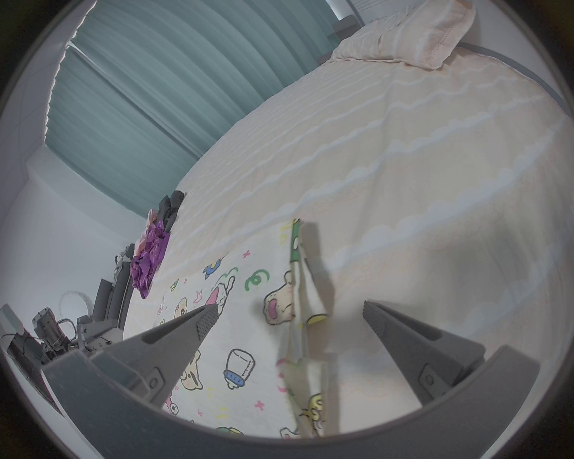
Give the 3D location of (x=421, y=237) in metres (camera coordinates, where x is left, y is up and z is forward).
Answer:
(-0.092, -0.005, 0.085)

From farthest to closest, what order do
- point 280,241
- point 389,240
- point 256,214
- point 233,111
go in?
point 233,111 → point 256,214 → point 280,241 → point 389,240

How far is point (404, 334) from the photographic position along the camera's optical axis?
47 millimetres

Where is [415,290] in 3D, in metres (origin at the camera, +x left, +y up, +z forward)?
(-0.079, -0.037, 0.074)

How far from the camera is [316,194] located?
161mm

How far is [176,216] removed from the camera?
0.541 meters

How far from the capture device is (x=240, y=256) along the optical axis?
0.457 ft

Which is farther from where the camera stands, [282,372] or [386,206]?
[386,206]

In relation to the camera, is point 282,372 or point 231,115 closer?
point 282,372

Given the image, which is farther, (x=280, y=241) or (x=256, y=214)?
(x=256, y=214)

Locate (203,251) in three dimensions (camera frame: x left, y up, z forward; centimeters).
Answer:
(14.9, -3.9, 25.5)

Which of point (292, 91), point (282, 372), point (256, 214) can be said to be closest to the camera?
point (282, 372)

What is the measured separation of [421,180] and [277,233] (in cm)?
13.0

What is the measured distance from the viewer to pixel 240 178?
31.1 centimetres

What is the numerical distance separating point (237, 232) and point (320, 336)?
169mm

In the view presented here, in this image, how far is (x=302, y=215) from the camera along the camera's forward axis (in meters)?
0.158

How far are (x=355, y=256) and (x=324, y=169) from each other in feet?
0.368

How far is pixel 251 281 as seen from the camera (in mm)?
117

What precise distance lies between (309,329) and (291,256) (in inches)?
2.18

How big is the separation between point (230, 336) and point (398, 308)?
0.408 feet

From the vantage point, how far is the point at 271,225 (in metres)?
0.179

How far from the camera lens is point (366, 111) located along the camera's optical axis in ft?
0.599

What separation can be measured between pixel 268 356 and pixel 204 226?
0.946ft
